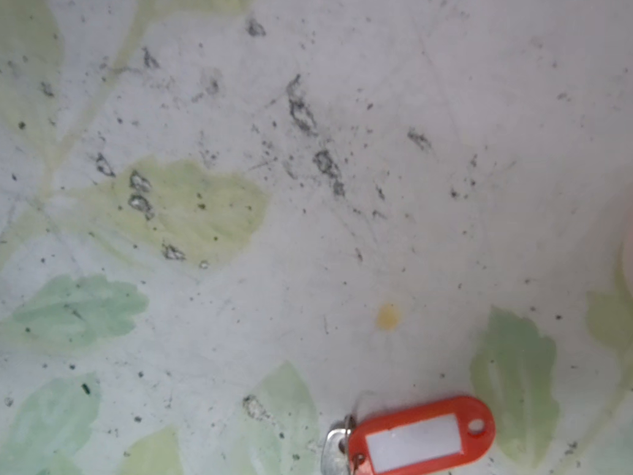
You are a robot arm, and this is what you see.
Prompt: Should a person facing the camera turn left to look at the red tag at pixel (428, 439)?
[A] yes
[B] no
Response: [A]

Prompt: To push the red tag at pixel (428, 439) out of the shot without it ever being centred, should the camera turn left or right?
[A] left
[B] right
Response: [A]

